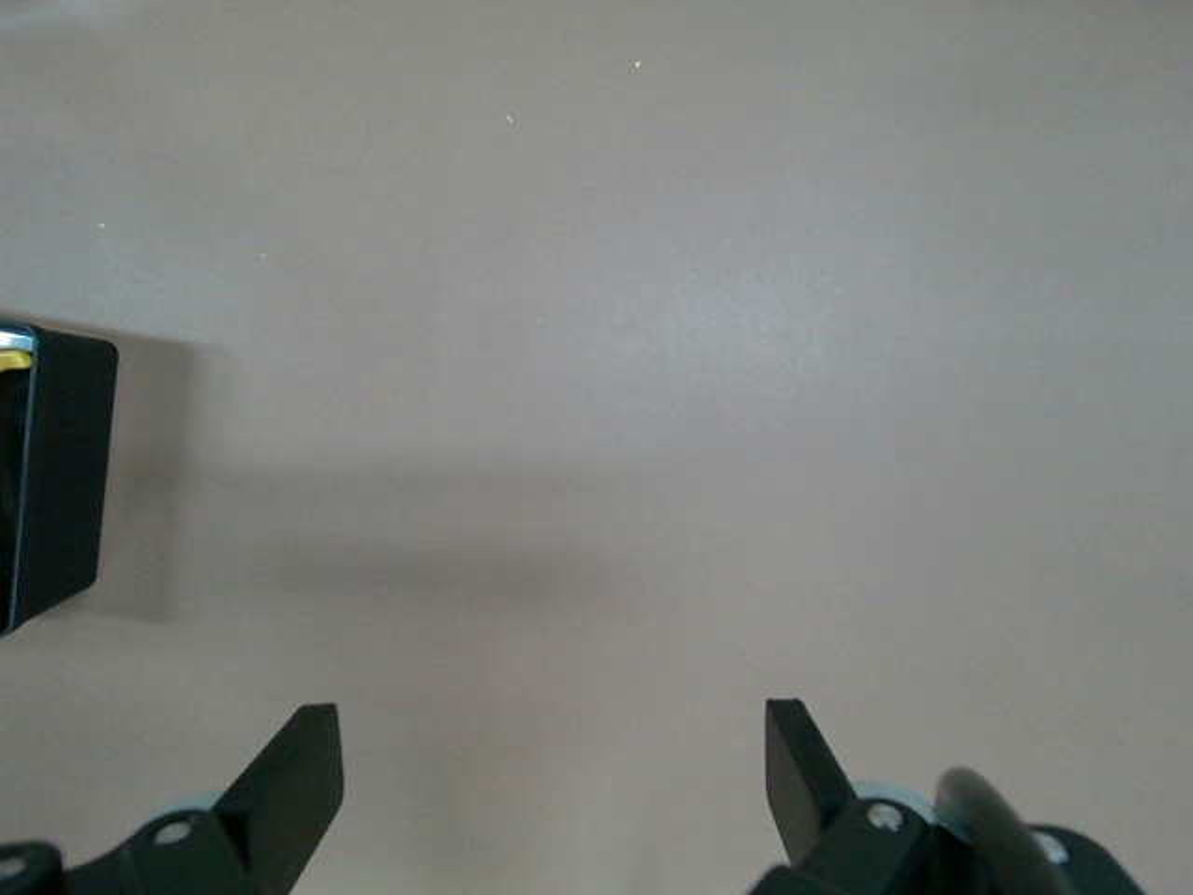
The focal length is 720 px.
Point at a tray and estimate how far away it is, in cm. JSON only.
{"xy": [56, 468], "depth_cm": 54.4}
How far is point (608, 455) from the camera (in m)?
0.623
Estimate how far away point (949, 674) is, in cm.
63.8
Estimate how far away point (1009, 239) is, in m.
0.597
